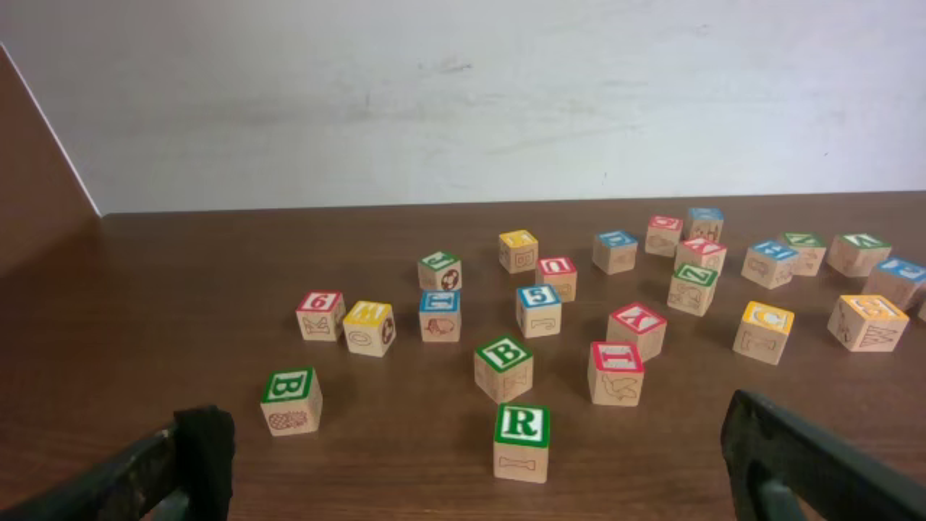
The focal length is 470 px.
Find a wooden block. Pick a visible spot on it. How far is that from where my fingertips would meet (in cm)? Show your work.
Where the fingertips would meet: at (458, 428), depth: about 9.5 cm
Wooden block: at (291, 404), depth: about 29.4 cm
Forward = object depth - fingertip depth = 29.4 - 9.5 = 19.9 cm
Right of the fingertips: about -10.7 cm
Down from the fingertips: about 5.6 cm
Straight-line distance = sqrt(forward^2 + right^2 + down^2) = sqrt(19.9^2 + (-10.7)^2 + 5.6^2) = 23.3 cm
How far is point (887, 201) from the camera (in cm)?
57.1
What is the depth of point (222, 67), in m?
0.552
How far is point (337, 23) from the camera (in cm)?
52.3
